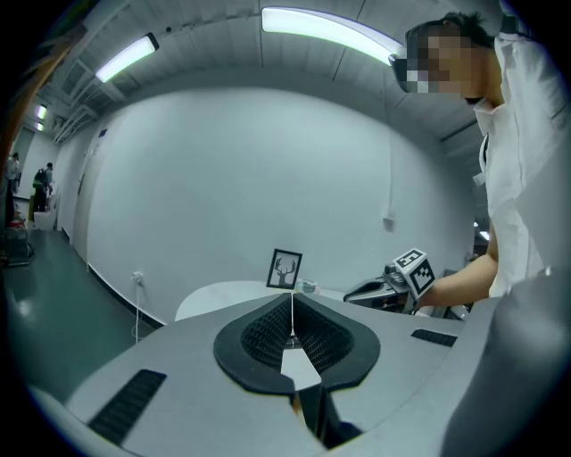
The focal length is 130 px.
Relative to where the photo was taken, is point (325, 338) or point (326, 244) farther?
point (326, 244)

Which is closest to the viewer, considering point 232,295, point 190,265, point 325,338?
point 325,338

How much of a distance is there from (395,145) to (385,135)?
4.76 inches

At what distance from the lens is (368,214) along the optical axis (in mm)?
823

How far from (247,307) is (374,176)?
1079 millimetres

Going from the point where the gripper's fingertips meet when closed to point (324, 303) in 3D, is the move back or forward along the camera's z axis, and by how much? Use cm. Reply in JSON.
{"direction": "back", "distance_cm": 2.1}

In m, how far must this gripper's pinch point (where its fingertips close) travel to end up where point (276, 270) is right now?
0.58

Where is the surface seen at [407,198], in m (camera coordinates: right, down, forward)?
(0.943, -0.233, 0.859)

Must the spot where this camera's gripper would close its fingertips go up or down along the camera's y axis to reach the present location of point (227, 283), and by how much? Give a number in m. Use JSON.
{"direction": "down", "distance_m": 0.204}

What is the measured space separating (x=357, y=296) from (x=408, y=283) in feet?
0.34

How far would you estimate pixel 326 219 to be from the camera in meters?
0.80

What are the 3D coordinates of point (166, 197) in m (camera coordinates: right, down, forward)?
(-0.851, -0.210, 0.740)

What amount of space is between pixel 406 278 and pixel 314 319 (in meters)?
0.23

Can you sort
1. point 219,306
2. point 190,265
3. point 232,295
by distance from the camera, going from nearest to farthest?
1. point 219,306
2. point 232,295
3. point 190,265

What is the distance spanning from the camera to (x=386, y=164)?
854 millimetres

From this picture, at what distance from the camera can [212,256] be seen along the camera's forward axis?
743 mm

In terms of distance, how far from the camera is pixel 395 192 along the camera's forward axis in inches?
33.47

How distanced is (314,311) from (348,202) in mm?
850

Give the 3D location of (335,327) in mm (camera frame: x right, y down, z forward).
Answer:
(26, 55, 63)

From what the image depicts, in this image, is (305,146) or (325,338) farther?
(305,146)

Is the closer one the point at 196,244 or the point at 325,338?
the point at 325,338

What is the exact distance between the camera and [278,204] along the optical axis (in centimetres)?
78.3

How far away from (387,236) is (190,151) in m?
1.53

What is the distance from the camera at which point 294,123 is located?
0.82m

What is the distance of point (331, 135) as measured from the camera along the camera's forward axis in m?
0.83

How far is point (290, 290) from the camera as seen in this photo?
0.67 metres

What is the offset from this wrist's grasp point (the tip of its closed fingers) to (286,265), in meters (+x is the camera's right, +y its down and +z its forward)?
(-0.017, 0.141, 0.567)
